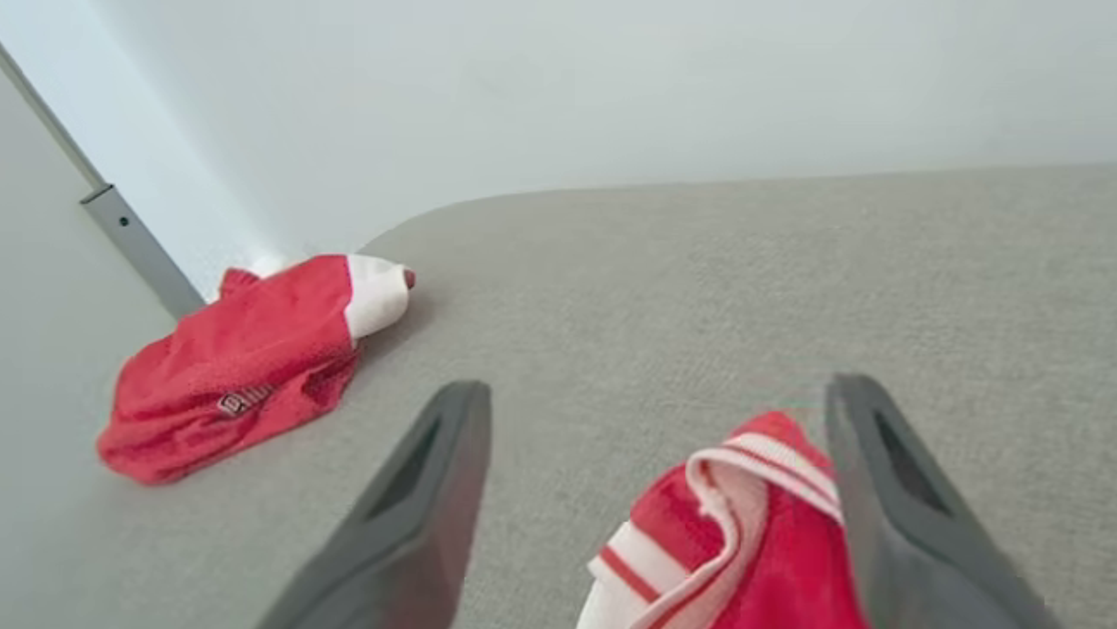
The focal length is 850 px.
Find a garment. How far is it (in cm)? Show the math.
Pixel: (251, 368)
Edges: (110, 416), (414, 282)
Size in the image = √((414 - 110)² + (416 - 282)²) = 332 px
Real size ≈ 17.6 cm
Depth = focal length × real size / size in the image = 850 × 17.6 / 332 = 45.1 cm
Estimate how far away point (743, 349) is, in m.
0.350
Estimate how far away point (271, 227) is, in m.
1.151
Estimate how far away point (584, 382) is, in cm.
36.9
